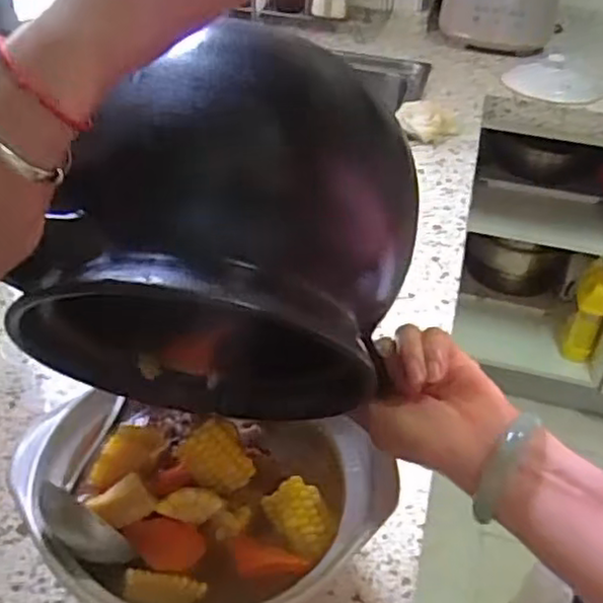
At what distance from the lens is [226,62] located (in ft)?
1.06

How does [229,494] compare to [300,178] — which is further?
[229,494]

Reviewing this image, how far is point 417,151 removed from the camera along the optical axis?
1043 mm

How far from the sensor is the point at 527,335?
1.70 meters

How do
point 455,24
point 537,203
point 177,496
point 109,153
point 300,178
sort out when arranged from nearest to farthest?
point 109,153 → point 300,178 → point 177,496 → point 455,24 → point 537,203

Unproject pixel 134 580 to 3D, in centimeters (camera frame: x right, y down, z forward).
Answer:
(-9.5, 15.7, 39.5)

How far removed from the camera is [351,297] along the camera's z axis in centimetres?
39.2

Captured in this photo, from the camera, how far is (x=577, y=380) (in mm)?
1652

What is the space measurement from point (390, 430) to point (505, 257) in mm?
1501

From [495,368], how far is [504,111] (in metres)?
0.70

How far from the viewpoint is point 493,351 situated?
5.563 feet

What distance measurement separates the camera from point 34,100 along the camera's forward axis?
0.25 meters

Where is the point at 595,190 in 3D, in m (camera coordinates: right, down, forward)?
(0.687, -0.261, 1.591)

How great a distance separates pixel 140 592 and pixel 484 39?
1348 mm

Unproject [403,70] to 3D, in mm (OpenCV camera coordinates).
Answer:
(204, -461, 1349)

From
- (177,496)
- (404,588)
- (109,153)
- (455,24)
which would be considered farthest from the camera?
(455,24)

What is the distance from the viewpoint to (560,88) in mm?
1268

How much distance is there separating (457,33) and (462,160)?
0.54 metres

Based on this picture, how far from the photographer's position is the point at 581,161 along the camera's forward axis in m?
1.58

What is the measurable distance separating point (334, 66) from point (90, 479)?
0.30 m

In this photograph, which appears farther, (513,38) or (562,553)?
(513,38)

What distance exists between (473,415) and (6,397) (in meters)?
0.41
